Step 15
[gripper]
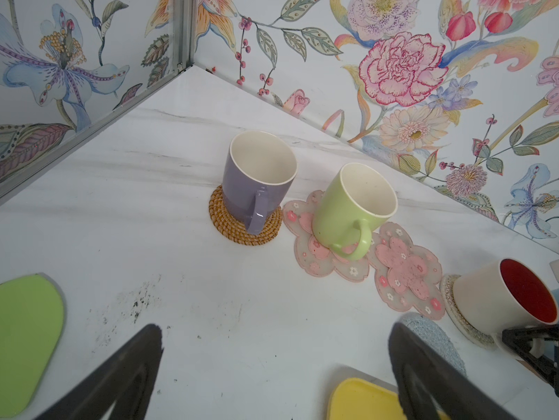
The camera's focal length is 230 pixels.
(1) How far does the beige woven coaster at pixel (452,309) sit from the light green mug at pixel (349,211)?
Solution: I'd say 25.2 centimetres.
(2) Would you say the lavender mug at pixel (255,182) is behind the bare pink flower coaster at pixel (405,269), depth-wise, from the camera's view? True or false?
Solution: false
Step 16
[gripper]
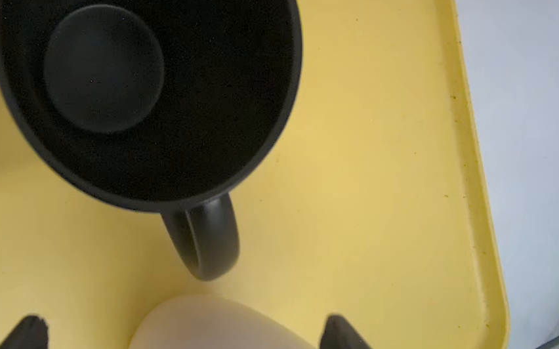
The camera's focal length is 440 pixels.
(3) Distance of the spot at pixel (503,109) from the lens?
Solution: About 35.1 centimetres from the camera.
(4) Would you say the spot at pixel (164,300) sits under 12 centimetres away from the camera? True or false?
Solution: false
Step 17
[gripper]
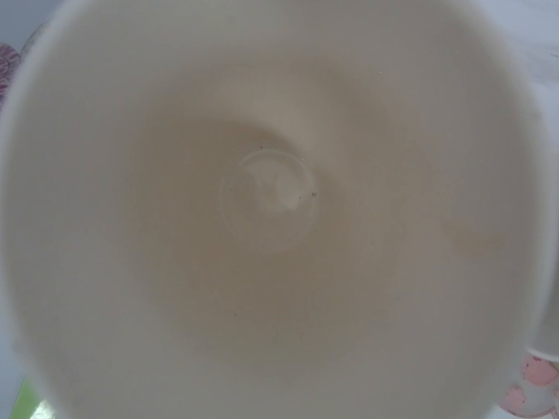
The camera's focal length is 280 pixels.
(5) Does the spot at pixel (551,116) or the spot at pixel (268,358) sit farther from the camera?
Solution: The spot at pixel (551,116) is the farther one.
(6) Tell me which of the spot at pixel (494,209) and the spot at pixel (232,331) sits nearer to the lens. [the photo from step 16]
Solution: The spot at pixel (232,331) is nearer the lens.
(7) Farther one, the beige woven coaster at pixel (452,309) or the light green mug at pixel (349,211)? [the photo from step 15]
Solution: That's the beige woven coaster.
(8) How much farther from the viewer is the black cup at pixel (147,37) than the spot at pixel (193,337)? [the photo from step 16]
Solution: 2.7 centimetres.
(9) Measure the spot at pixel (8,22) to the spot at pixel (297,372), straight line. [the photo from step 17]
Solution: About 24.2 centimetres apart.
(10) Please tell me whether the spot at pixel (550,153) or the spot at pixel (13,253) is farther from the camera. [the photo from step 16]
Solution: It would be the spot at pixel (550,153).
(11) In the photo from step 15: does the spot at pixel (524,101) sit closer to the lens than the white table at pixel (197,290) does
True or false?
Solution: false
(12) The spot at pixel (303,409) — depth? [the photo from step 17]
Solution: Depth: 7.2 centimetres.
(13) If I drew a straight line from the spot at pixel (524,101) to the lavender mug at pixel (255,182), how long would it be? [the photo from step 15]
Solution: Around 56.6 centimetres, point to point.
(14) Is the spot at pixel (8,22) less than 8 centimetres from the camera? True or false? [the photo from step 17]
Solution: false
